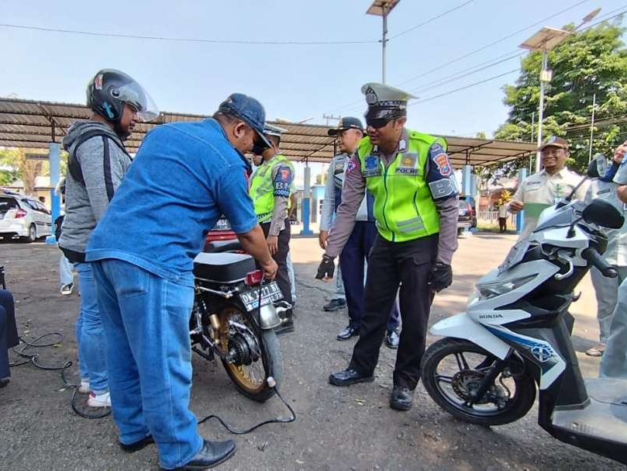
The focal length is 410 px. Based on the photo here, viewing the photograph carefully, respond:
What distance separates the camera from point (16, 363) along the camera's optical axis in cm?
304

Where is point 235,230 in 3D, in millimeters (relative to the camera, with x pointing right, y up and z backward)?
(-361, 21, -1857)

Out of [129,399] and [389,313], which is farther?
[389,313]

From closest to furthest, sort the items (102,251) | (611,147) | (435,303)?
1. (102,251)
2. (435,303)
3. (611,147)

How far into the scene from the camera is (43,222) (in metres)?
13.1

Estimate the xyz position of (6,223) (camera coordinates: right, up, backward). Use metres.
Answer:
(-9.10, 0.34, -11.53)

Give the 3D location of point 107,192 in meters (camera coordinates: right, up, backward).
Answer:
(-1.12, 0.24, -2.15)

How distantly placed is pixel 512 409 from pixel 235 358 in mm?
1608

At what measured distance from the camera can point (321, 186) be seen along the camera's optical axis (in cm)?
2446

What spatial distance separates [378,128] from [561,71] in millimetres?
26024

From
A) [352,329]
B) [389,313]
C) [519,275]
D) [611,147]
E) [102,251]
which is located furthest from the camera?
[611,147]

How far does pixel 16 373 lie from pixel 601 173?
4073 millimetres

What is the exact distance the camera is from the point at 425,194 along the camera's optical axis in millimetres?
2597

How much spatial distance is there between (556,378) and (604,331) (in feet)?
7.48

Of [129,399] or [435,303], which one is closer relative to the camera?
[129,399]

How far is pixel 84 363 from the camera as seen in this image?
2.45 metres

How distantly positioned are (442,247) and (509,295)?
0.48m

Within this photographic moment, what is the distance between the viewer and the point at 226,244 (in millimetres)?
3032

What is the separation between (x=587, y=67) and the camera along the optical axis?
22578 millimetres

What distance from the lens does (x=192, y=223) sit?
1765 millimetres

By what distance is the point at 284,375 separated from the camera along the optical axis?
3060 millimetres

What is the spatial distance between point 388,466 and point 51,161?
13545mm

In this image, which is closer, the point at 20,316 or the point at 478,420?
the point at 478,420
